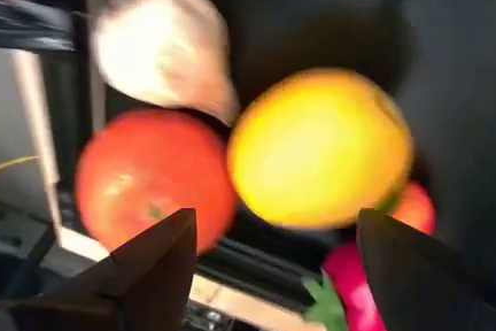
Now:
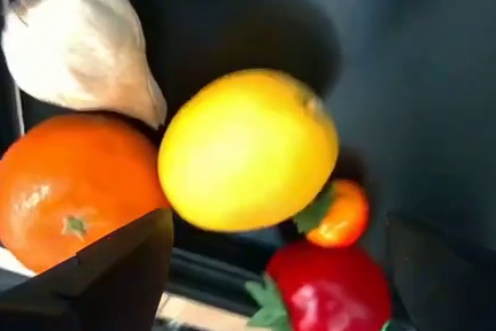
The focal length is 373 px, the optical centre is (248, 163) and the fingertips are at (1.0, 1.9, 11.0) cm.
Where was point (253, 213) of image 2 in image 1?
[320, 210]
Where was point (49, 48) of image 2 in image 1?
[142, 50]
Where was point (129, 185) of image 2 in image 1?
[203, 179]
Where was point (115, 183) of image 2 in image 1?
[191, 176]
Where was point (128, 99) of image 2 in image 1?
[207, 98]
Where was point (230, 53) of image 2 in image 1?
[302, 52]
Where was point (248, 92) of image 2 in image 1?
[324, 94]
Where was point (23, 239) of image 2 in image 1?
[106, 222]
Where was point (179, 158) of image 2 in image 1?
[251, 155]
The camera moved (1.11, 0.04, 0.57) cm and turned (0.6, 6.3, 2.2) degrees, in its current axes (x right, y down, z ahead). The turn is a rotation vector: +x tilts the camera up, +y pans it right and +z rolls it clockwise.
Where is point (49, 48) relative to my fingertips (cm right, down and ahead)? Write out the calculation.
Match in image 1: (142, 50)
Lens distortion: small
With the camera's turn undone = (142, 50) rotated by (-0.6, -6.3, -2.2) degrees = (92, 55)
Disparity in x = 92 - 49 = 43 px
Pixels from centre = 92 - 248 = -156 px
Depth = (focal length * move right - pixels from centre * move ahead) / disparity = (373 * 1.11 - (-156) * 0.57) / 43 = (414.03 - (-88.92)) / 43 = 502.95 / 43 = 11.7 cm
Right of the camera = (x - centre x) * depth / focal length = (49 - 248) * 11.7 / 373 = -6.2 cm
Down from the camera = (y - centre y) * depth / focal length = (48 - 163) * 11.7 / 373 = -3.6 cm
From the fingertips = (right, down, depth) - fingertips = (-6.2, -3.6, 11.7) - (1.0, 1.9, 11.0) = (-7.2, -5.5, 0.7) cm
Between the fingers? no
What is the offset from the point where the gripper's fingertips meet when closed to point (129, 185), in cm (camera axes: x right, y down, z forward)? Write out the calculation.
Match in image 1: (203, 179)
Lens distortion: small
With the camera's turn undone = (203, 179) rotated by (-0.6, -6.3, -2.2) degrees = (161, 186)
Disparity in x = 161 - 129 = 32 px
Pixels from centre = 161 - 248 = -87 px
Depth = (focal length * move right - pixels from centre * move ahead) / disparity = (373 * 1.11 - (-87) * 0.57) / 32 = (414.03 - (-49.59)) / 32 = 463.62 / 32 = 14.5 cm
Right of the camera = (x - centre x) * depth / focal length = (129 - 248) * 14.5 / 373 = -4.6 cm
Down from the camera = (y - centre y) * depth / focal length = (185 - 163) * 14.5 / 373 = 0.9 cm
From the fingertips = (right, down, depth) - fingertips = (-4.6, 0.9, 14.5) - (1.0, 1.9, 11.0) = (-5.6, -1.0, 3.5) cm
Between the fingers? no
